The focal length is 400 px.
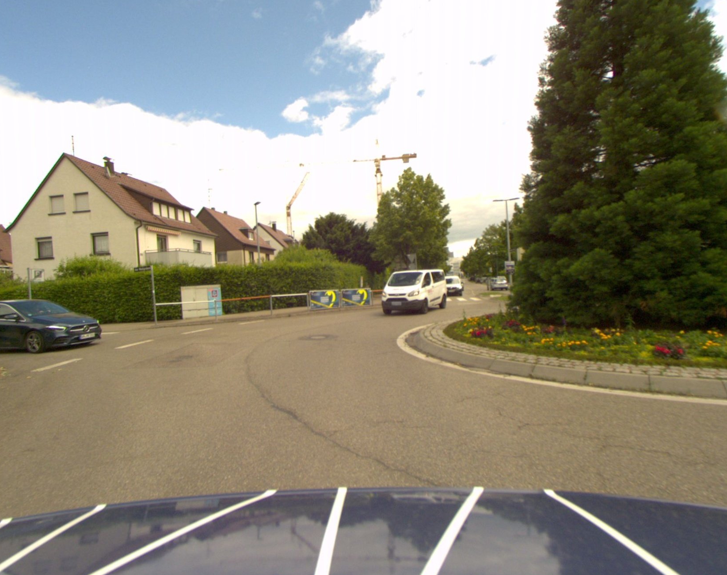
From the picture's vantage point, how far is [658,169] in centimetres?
881

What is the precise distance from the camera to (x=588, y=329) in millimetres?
8994

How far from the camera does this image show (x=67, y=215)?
2577cm

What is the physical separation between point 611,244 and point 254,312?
58.9 ft

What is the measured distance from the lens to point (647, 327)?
368 inches

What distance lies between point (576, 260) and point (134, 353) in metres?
11.6

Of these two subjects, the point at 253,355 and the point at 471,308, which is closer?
the point at 253,355

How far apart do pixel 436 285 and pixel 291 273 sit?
877 cm

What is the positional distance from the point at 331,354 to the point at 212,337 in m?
5.78

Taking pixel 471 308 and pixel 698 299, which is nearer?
pixel 698 299

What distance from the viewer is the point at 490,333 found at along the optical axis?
370 inches

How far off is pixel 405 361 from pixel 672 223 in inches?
228

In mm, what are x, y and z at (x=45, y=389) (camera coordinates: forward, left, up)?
(6939, 5744, -1815)

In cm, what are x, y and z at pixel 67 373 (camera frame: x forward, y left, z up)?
(832, 638, -183)

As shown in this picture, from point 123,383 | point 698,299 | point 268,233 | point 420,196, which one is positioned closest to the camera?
point 123,383

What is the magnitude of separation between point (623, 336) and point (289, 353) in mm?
7488

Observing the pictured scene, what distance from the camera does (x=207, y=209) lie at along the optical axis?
42.1 m

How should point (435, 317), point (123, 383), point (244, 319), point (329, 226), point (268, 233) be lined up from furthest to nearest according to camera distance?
point (268, 233), point (329, 226), point (244, 319), point (435, 317), point (123, 383)

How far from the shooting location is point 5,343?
10795 millimetres

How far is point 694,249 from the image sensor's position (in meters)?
8.09

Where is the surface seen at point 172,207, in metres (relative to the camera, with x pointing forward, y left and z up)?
(30.94, 15.15, 6.28)

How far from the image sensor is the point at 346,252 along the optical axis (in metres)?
37.0

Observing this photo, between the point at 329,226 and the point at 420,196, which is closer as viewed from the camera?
the point at 420,196
